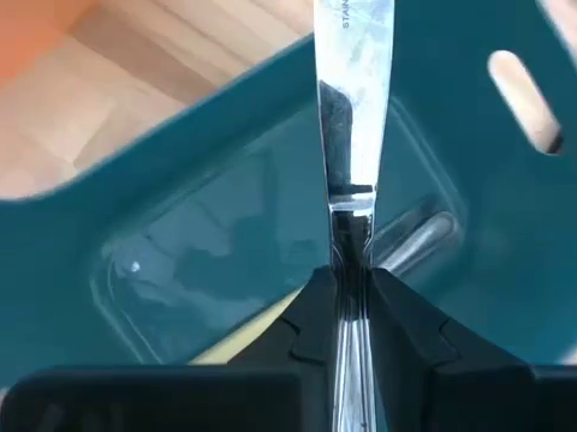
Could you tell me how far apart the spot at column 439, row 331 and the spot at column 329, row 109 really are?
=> 5.8 centimetres
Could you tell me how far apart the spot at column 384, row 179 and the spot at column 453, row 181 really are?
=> 5.1 centimetres
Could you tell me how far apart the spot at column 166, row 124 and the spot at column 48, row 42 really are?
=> 12.9 centimetres
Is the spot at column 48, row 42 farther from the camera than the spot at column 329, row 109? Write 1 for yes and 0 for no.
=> 1
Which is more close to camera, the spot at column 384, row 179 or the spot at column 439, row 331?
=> the spot at column 439, row 331
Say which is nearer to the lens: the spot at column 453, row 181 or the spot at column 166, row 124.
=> the spot at column 166, row 124
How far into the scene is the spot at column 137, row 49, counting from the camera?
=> 26.2 centimetres
